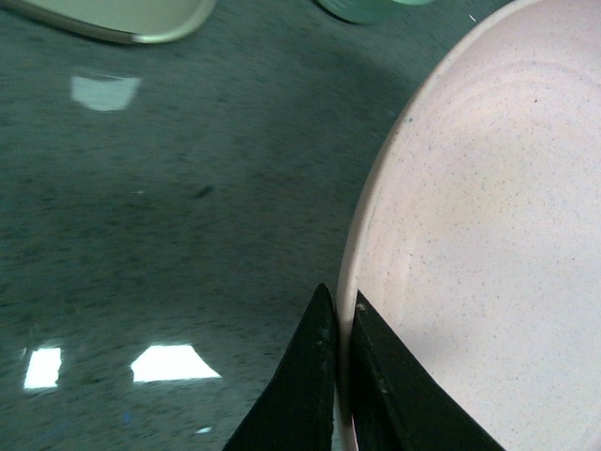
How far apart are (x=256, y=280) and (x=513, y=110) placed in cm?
14.9

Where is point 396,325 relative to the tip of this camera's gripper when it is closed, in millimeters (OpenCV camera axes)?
(21, 12, 20)

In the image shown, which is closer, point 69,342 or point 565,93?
point 565,93

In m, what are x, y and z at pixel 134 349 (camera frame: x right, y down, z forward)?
(-0.081, 0.058, 0.182)

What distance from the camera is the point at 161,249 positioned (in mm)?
193

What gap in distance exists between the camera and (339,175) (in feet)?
0.821

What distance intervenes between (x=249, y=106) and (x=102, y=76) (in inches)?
3.11

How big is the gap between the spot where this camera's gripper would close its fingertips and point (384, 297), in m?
0.024

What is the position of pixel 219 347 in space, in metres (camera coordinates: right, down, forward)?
(-0.043, 0.063, 0.202)

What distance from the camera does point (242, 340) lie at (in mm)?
208

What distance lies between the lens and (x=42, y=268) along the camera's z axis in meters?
0.169

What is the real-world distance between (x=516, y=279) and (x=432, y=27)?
0.256m

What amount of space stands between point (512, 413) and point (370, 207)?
121 millimetres

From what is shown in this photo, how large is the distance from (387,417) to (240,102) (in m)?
0.200

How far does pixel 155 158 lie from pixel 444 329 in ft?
0.526

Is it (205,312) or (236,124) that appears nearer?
(205,312)

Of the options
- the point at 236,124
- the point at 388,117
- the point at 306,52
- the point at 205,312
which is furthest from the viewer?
the point at 388,117

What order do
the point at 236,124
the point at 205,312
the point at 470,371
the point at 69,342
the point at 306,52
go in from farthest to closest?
the point at 306,52 > the point at 236,124 > the point at 205,312 > the point at 69,342 > the point at 470,371

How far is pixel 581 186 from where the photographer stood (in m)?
0.156

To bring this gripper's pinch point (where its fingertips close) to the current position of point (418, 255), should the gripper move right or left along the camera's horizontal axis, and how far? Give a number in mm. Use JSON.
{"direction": "right", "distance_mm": 29}

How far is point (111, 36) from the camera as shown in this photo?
175mm

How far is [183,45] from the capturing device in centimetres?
21.1

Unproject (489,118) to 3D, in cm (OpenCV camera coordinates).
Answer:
(6.8, -4.0, 13.4)

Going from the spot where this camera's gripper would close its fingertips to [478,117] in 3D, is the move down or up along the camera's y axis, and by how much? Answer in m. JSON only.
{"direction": "up", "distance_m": 0.058}

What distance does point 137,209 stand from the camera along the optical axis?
190 millimetres

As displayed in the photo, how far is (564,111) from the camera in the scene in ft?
0.491

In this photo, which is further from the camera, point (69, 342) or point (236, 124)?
point (236, 124)
